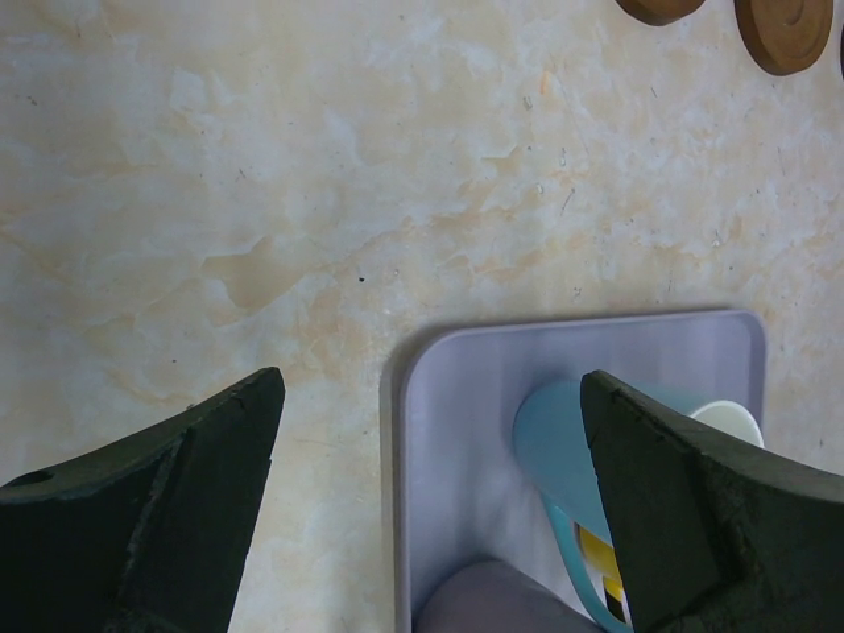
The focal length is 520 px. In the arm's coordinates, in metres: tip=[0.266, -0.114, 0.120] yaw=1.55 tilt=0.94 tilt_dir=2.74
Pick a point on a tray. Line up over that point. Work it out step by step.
Tray: at (470, 508)
Where the gripper would land: (331, 353)
Error right in the image ≈ 0.080 m
Error up in the image ≈ -0.091 m
Image right, in the arm's axes = (cos(yaw), sin(yaw)) = (cos(1.55), sin(1.55)) = (0.021, 1.000)
Image up, in the arm's axes = (-sin(yaw), cos(yaw)) = (-1.000, 0.021)
Move = error right × image right + error up × image up = 0.080 × (0.021, 1.000) + (-0.091) × (-1.000, 0.021) = (0.093, 0.078) m
Target = tip + move = (0.266, -0.114) + (0.093, 0.078) = (0.359, -0.036) m
Length of the move = √(0.093² + 0.078²) = 0.121 m
Already lined up (within 0.02 m)? 0.121 ≥ 0.02, so no
